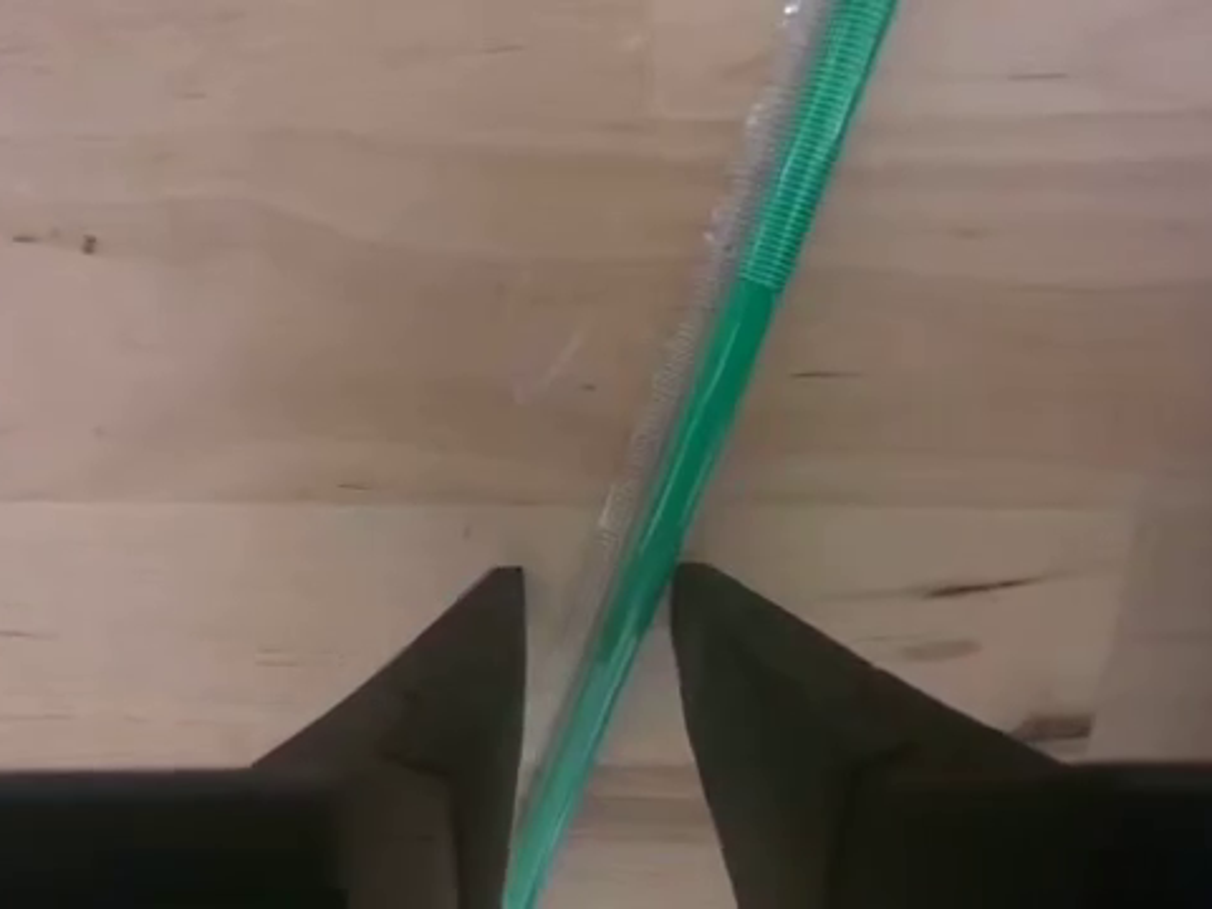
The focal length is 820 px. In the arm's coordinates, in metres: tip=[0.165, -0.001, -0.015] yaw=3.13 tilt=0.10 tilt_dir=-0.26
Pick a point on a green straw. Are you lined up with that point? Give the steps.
Green straw: at (556, 791)
Spot straight below the gripper: (611, 592)
Error right in the image ≈ -0.007 m
Error up in the image ≈ -0.033 m
Image right, in the arm's axes = (cos(yaw), sin(yaw)) = (cos(3.13), sin(3.13)) = (-1.000, 0.012)
Image up, in the arm's axes = (-sin(yaw), cos(yaw)) = (-0.012, -1.000)
Move = error right × image right + error up × image up = -0.007 × (-1.000, 0.012) + (-0.033) × (-0.012, -1.000) = (0.007, 0.033) m
Target = tip + move = (0.165, -0.001) + (0.007, 0.033) = (0.172, 0.032) m
Distance to move = √(0.007² + 0.033²) = 0.034 m
Lined up (within 0.02 m)? 0.034 ≥ 0.02, so no
